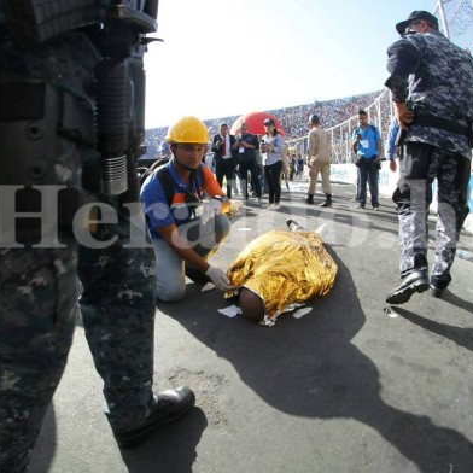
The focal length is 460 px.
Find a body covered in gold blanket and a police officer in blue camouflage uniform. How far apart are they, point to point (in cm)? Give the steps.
Body covered in gold blanket: at (284, 269), depth: about 242.9 cm
Police officer in blue camouflage uniform: at (433, 146), depth: about 241.6 cm
Difference in the image plane: about 102.2 cm
Depth difference = 242.9 - 241.6 = 1.3 cm
Straight-line distance = sqrt(difference in the image plane^2 + depth difference^2) = sqrt(102.2^2 + 1.3^2) = 102.2 cm
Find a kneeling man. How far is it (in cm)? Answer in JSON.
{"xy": [185, 214], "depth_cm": 292.6}
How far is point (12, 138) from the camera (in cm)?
111.2
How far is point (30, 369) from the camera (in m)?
1.18
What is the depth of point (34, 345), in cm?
117.3
